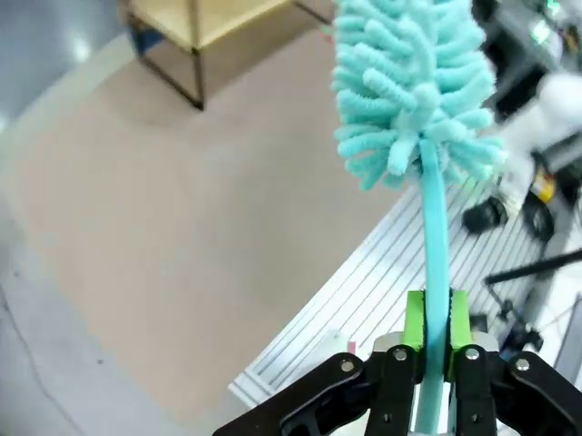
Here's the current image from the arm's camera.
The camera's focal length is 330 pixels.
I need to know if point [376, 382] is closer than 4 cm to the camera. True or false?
False
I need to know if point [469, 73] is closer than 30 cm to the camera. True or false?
True
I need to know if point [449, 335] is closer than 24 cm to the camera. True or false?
True
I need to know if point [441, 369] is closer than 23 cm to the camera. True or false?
True
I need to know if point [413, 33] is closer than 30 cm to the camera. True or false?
True
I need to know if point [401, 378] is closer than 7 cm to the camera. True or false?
False
